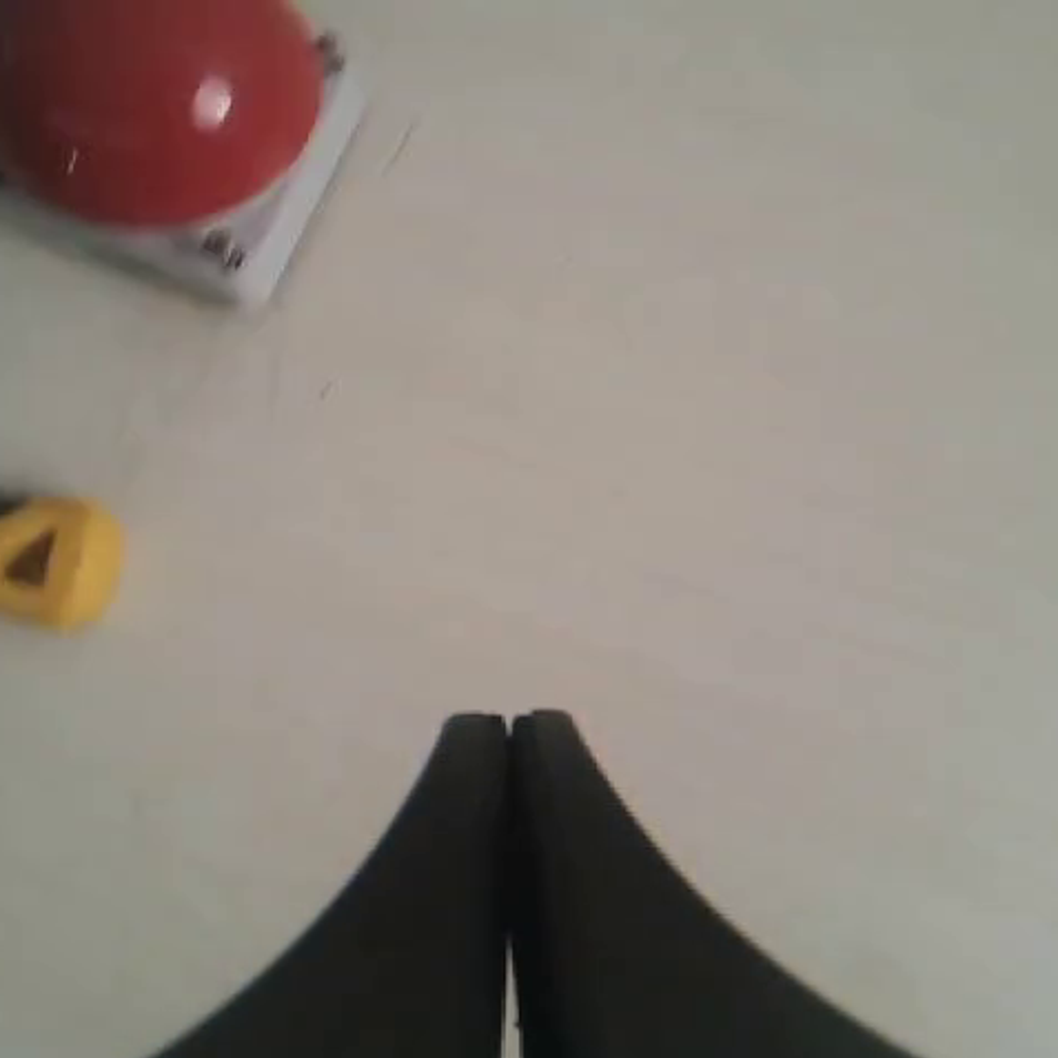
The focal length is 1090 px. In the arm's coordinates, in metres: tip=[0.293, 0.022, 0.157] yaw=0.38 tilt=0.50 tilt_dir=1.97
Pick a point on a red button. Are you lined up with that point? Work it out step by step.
Red button: at (134, 112)
Spot straight below the gripper: (495, 704)
Error right in the picture ≈ -0.090 m
Error up in the picture ≈ 0.142 m
Picture right, in the arm's axes = (cos(yaw), sin(yaw)) = (cos(0.38), sin(0.38)) = (0.929, 0.371)
Picture up, in the arm's axes = (-sin(yaw), cos(yaw)) = (-0.371, 0.929)
Move = error right * picture right + error up * picture up = -0.090 * (0.929, 0.371) + 0.142 * (-0.371, 0.929) = (-0.136, 0.099) m
New position = tip + move = (0.293, 0.022) + (-0.136, 0.099) = (0.157, 0.121) m
Distance to move = sqrt((-0.136)^2 + 0.099^2) = 0.168 m
Lined up (within 0.02 m)? 0.168 >= 0.02, so no
